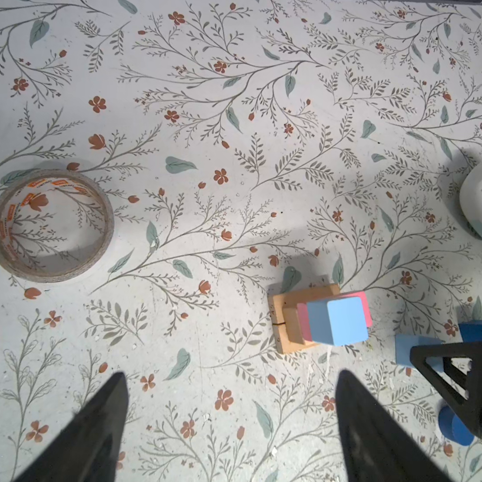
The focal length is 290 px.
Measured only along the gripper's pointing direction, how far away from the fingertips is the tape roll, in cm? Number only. 17.7
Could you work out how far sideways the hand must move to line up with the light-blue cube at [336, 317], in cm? right: 7.8
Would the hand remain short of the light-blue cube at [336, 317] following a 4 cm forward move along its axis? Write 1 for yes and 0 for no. 1
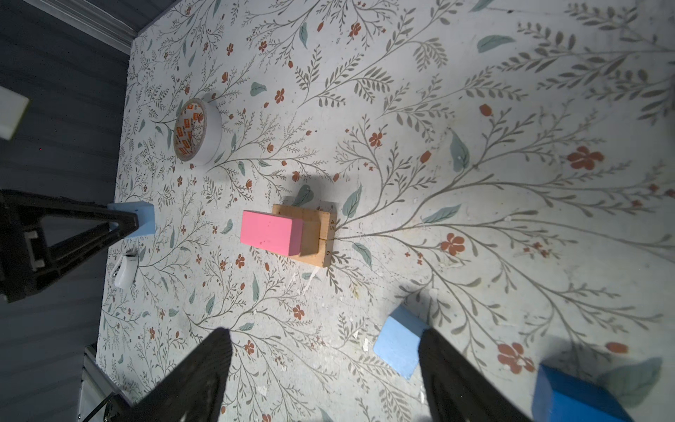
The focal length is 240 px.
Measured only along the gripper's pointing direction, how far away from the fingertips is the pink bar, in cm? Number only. 10.8
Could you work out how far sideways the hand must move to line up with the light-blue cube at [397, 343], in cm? right: 5.2
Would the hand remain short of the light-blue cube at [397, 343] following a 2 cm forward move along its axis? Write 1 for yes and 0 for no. 1
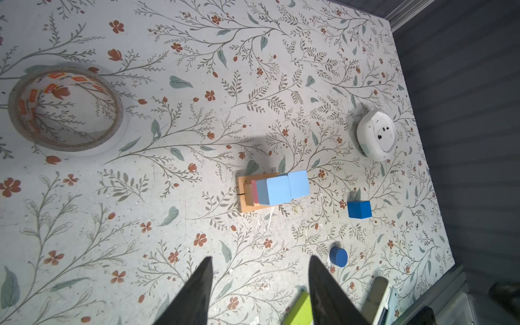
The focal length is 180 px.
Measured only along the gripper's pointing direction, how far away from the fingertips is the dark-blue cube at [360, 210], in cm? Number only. 21.2
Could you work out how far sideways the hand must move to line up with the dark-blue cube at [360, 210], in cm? right: 19.6
